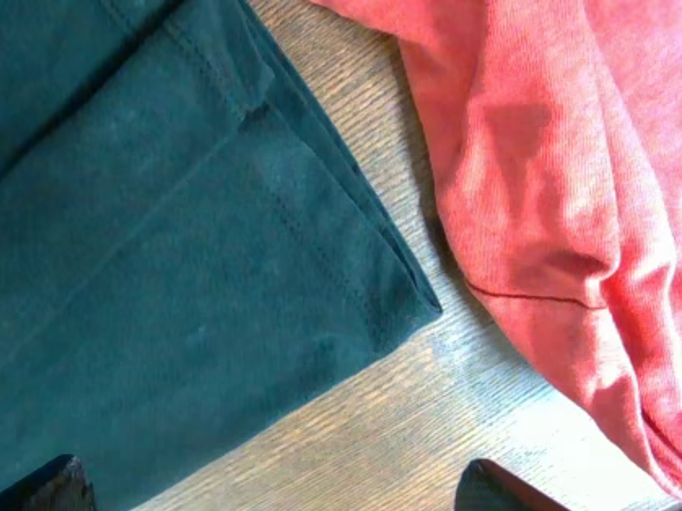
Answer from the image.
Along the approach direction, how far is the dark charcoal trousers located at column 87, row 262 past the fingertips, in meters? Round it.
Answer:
0.12 meters
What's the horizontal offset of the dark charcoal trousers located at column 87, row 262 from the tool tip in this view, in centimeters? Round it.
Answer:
Left by 7 centimeters
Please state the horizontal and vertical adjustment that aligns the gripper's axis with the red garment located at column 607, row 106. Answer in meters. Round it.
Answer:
Right by 0.09 meters, up by 0.06 meters
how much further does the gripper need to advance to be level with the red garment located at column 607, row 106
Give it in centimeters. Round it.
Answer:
8 centimeters
